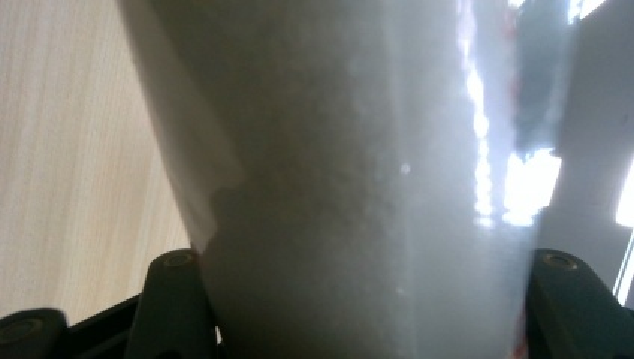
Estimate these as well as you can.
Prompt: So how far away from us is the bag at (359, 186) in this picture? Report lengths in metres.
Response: ~0.056 metres

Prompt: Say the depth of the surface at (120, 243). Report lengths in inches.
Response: ~8.7 inches

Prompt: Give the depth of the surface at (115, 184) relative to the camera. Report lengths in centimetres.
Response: ~20.5 centimetres

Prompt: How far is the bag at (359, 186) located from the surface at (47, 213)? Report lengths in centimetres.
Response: ~18.6 centimetres

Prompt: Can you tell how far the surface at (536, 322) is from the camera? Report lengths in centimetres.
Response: ~6.2 centimetres

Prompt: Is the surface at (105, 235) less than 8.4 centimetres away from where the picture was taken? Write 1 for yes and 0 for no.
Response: 0

